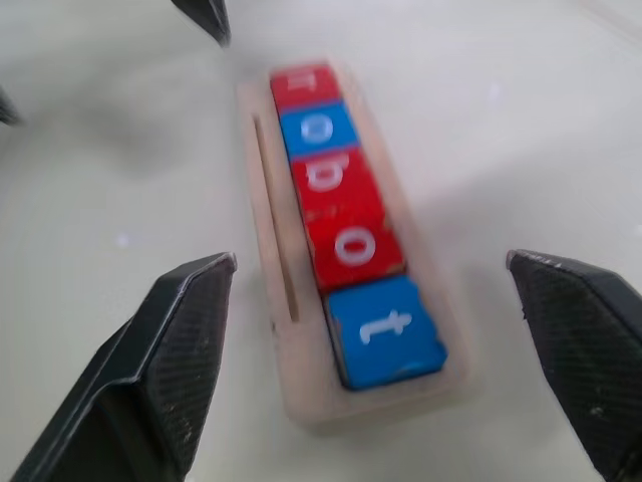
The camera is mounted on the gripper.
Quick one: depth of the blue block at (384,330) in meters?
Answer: It's 0.115m away.
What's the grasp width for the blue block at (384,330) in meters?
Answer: Maybe 0.028m.
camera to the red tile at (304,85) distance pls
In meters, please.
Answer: It's about 0.187m away.
